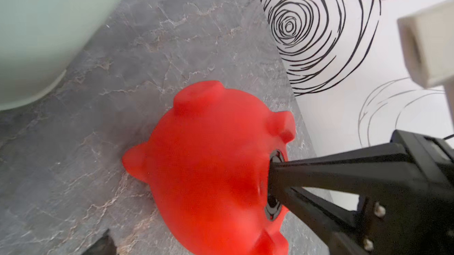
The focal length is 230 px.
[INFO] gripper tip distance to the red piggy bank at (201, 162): 4 cm
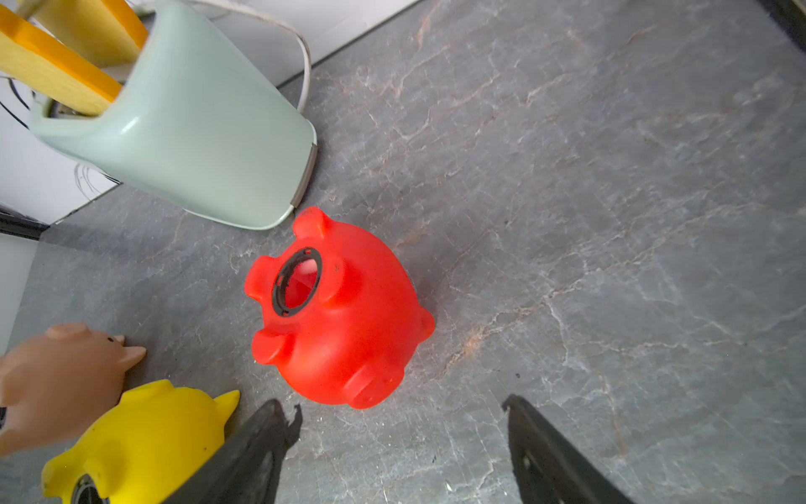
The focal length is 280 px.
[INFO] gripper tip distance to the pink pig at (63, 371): 41 cm
